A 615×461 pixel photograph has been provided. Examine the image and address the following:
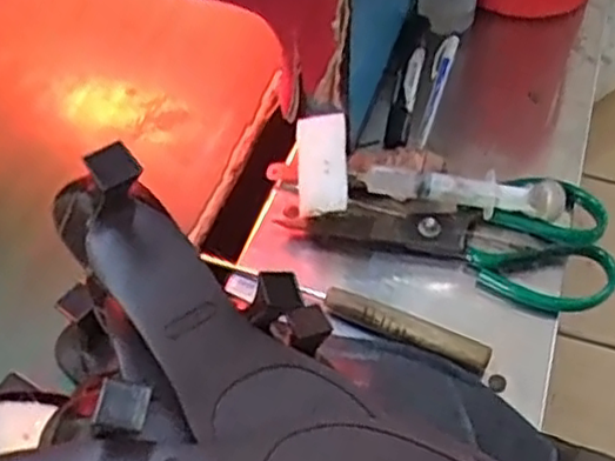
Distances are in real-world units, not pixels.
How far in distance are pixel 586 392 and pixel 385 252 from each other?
3.096 ft

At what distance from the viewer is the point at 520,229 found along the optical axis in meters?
0.51

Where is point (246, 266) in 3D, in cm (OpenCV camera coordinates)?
(-3.7, 2.2, 49.9)

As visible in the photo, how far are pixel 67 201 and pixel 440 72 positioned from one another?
320 millimetres

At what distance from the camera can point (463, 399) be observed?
16.84 inches

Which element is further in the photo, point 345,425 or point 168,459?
point 345,425

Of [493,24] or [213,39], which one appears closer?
[493,24]

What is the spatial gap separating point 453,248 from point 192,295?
0.614 ft

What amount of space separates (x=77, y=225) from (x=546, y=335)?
284 mm

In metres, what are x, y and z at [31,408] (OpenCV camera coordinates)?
(-0.131, 0.085, 0.399)

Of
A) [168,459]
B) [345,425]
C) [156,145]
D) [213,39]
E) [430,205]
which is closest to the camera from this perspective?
[168,459]

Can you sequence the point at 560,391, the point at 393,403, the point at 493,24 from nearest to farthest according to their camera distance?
the point at 393,403
the point at 493,24
the point at 560,391

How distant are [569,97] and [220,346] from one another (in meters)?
0.35

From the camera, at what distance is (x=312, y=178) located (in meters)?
0.47

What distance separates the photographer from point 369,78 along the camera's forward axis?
1.888ft

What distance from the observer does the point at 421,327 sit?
45.2 cm

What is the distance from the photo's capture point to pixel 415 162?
0.51 metres

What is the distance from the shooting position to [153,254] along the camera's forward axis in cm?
38.4

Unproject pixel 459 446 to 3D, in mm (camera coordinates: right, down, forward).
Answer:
(77, 109, 400)

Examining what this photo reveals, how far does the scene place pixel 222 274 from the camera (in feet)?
1.66

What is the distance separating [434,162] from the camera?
50.1cm

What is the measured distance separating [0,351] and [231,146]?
0.21 m

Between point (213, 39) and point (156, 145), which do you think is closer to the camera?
point (156, 145)
